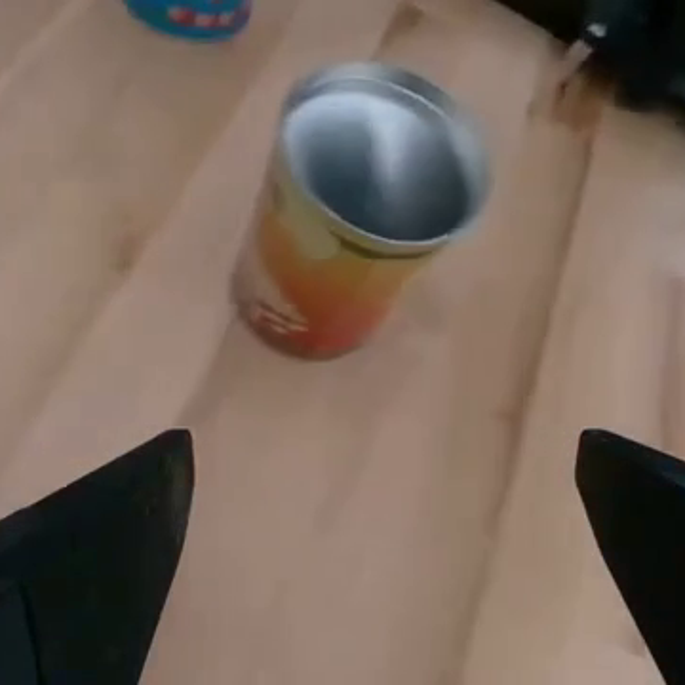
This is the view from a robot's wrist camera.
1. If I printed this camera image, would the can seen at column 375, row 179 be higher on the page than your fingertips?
yes
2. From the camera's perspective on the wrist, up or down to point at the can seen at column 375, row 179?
up
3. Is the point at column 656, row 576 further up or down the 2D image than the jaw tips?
down
